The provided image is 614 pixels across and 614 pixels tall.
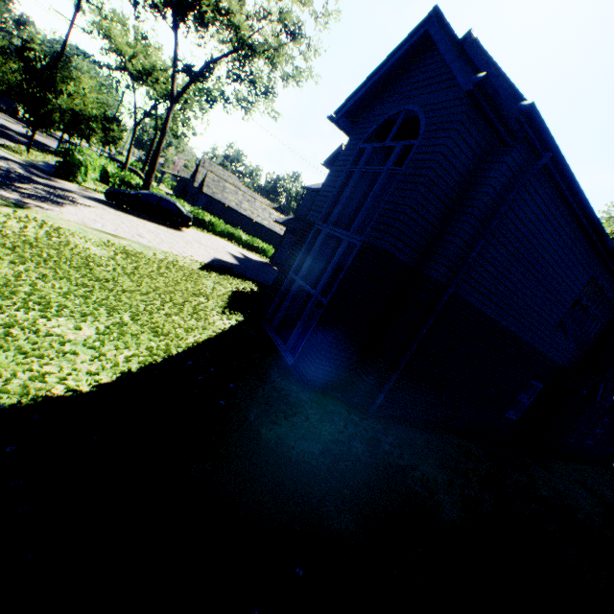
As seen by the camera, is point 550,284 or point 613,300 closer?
point 550,284

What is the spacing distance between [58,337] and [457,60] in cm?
905

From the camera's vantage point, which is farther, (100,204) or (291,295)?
(100,204)

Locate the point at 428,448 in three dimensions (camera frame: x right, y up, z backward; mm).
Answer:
(2843, -3315, -7191)

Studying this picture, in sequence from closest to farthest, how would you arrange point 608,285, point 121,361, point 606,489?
point 121,361 → point 608,285 → point 606,489

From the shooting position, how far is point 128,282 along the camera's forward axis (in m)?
8.56

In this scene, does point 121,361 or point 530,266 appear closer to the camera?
point 121,361

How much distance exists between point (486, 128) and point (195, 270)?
11228 mm

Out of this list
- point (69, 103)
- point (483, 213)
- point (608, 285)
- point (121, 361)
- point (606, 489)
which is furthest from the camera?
point (69, 103)

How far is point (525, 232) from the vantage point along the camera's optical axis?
739 centimetres

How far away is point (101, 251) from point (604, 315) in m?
17.7

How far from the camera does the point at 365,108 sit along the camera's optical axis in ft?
30.0

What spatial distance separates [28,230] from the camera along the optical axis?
29.8 feet

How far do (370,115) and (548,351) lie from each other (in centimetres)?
956

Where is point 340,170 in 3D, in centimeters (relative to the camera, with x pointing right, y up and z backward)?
(99, 411, -922)

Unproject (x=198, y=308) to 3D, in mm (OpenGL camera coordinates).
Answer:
(-3237, -43, -9125)

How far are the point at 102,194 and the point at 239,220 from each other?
15978 mm

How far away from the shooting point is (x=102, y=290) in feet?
24.9

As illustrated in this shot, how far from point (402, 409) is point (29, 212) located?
46.3 feet

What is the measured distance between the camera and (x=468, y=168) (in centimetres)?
661

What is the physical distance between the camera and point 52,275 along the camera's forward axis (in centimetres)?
739

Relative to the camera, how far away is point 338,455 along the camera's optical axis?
206 inches

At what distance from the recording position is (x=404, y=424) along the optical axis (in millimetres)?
8031
